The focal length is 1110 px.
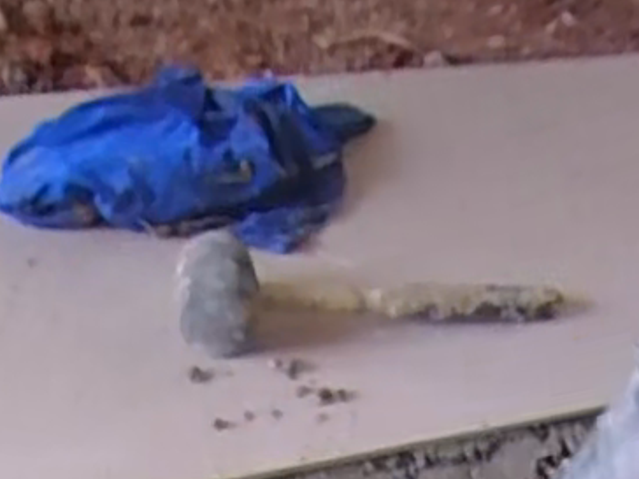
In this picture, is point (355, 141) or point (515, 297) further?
point (355, 141)

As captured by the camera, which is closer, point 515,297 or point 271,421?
point 271,421

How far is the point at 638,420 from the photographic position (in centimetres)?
24.4

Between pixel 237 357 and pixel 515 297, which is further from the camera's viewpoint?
pixel 515 297

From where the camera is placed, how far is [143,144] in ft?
2.969

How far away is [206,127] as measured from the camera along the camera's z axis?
0.956 metres

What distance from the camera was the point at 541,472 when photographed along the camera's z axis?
741 mm

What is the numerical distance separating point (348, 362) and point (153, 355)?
13.8 centimetres

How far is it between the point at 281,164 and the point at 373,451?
1.085 ft

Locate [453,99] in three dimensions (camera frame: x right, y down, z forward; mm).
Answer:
(144, -152, 1252)

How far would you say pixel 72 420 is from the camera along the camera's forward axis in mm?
716

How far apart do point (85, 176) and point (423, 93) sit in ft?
1.613

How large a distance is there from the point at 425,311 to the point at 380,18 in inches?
31.94

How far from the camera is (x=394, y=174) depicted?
1076 mm

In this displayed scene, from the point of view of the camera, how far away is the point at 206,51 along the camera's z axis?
4.512 feet

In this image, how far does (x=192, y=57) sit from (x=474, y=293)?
61.6 cm

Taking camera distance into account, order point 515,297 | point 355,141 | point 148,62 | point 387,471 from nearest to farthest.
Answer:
point 387,471, point 515,297, point 355,141, point 148,62

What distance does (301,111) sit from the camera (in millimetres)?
1056

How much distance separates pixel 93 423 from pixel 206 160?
0.948 feet

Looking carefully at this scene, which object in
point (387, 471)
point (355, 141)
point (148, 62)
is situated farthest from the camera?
point (148, 62)

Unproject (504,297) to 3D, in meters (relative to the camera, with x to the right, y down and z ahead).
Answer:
(0.139, 0.045, 0.860)

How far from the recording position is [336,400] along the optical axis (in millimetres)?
743

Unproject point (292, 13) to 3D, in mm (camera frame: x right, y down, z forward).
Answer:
(-40, -309, 1553)
